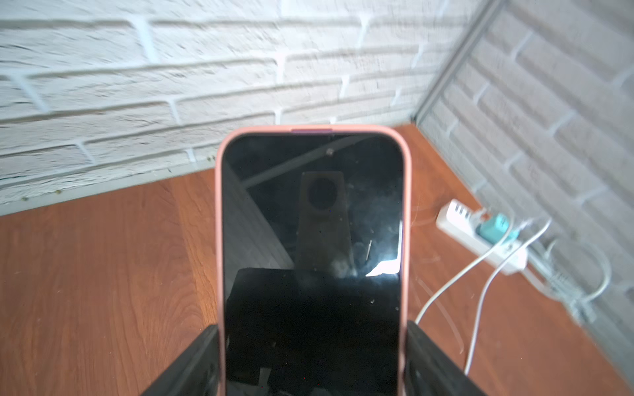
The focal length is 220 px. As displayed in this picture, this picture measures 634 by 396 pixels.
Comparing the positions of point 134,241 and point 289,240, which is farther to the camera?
point 134,241

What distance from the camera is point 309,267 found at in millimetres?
81

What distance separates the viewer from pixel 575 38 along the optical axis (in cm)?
35.0

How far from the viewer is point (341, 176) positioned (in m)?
0.083

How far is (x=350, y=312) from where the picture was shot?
8.0cm

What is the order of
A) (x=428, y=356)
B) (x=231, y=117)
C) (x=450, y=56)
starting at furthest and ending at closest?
(x=450, y=56)
(x=231, y=117)
(x=428, y=356)

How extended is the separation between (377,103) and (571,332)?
1.771 ft

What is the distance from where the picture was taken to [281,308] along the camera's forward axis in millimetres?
81

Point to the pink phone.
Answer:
(310, 222)

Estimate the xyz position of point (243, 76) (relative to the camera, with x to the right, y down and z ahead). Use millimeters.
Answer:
(-104, -181, 339)

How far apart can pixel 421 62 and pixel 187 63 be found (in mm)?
453

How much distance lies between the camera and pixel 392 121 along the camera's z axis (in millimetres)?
593

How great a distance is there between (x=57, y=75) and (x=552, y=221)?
0.798 meters

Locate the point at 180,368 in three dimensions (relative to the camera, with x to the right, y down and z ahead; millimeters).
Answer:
(-38, 45, 65)

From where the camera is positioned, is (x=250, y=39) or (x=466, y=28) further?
(x=466, y=28)

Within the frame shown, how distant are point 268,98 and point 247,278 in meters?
0.367

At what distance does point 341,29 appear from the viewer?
0.349 m

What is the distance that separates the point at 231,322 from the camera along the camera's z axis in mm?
81
